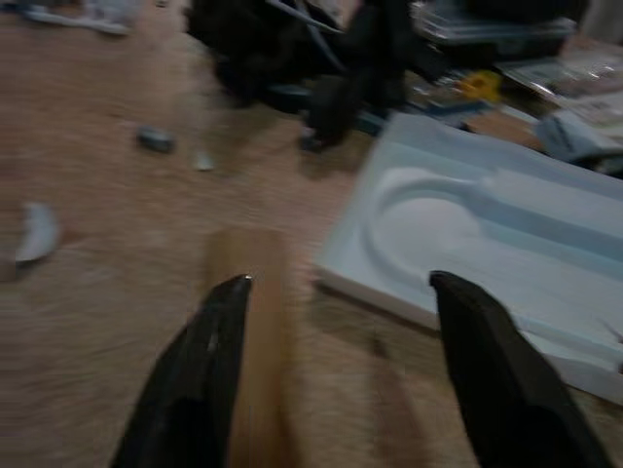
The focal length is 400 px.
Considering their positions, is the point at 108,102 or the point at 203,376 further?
the point at 108,102

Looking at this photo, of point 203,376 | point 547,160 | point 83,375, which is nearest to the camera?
point 203,376

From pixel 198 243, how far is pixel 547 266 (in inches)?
6.11

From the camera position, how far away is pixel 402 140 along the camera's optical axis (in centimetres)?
21.7

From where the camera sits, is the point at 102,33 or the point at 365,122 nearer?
the point at 365,122

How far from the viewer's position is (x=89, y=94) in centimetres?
28.6

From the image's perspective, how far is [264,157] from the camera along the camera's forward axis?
0.238 metres

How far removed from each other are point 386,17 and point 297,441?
227 mm

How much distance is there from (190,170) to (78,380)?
4.91 inches

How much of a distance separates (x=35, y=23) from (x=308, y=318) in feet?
1.393

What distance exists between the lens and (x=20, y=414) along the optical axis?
125 mm

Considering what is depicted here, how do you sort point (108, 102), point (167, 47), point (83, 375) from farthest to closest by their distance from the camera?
point (167, 47) → point (108, 102) → point (83, 375)

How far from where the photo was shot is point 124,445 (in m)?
0.064

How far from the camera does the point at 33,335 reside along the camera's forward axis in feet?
0.470

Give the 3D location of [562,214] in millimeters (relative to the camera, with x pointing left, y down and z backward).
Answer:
(-117, -6, -184)

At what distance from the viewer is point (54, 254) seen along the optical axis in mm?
170

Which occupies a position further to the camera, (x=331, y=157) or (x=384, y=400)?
(x=331, y=157)

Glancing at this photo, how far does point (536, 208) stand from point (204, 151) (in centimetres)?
18.2

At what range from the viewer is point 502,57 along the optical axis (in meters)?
0.331

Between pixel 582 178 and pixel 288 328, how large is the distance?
0.545 ft

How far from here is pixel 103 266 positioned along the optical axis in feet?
0.545

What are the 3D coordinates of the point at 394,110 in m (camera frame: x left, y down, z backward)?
(-0.054, -0.076, -0.257)

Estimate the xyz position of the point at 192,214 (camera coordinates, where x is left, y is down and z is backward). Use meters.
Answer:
(0.059, -0.007, -0.196)
